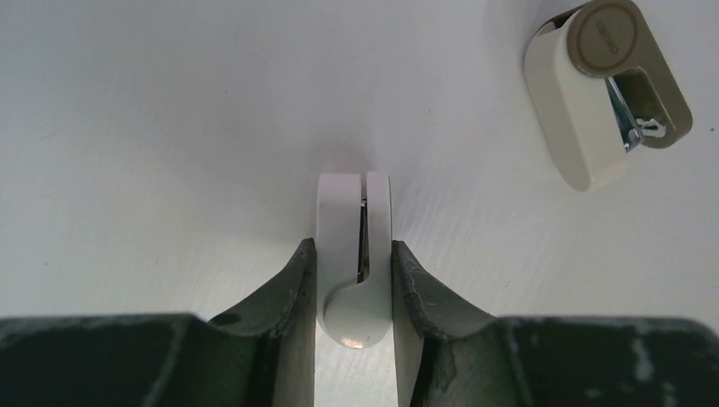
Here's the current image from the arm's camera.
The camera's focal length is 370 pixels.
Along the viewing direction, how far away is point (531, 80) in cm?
14.4 cm

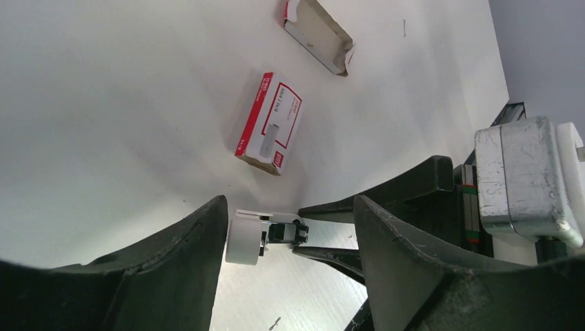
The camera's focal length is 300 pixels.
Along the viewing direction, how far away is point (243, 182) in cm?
21.6 cm

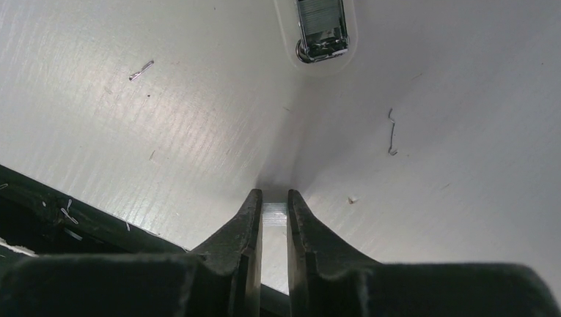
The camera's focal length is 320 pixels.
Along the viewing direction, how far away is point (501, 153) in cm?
14.6 cm

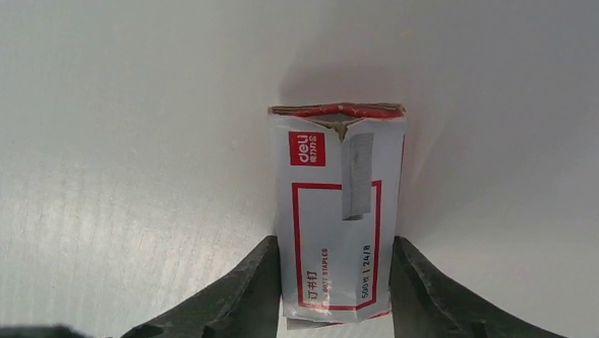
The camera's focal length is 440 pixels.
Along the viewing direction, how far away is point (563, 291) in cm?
15.2 cm

